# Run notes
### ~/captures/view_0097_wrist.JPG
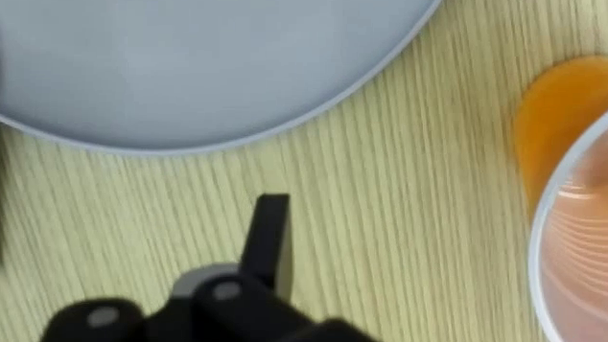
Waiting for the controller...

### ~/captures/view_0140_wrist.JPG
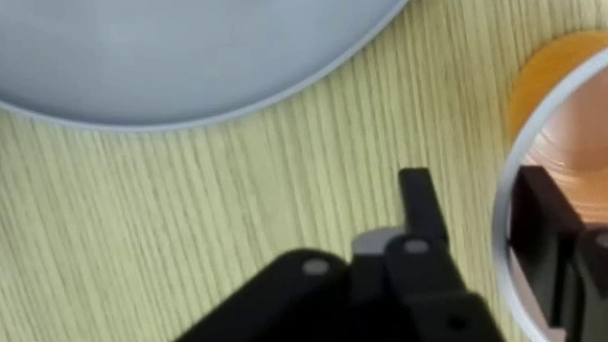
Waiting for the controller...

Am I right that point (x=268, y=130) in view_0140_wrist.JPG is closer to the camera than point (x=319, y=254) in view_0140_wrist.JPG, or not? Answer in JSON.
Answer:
{"value": false}
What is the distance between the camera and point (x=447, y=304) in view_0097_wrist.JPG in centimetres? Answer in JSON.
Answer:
{"value_cm": 31.0}
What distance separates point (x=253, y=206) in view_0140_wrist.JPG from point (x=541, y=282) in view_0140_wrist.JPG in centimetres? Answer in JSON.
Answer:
{"value_cm": 16.2}
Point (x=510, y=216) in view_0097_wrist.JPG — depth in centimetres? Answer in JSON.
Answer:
{"value_cm": 29.4}
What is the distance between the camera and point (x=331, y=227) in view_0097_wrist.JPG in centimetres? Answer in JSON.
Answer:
{"value_cm": 30.4}
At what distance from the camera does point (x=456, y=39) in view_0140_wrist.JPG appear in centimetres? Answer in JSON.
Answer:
{"value_cm": 26.2}
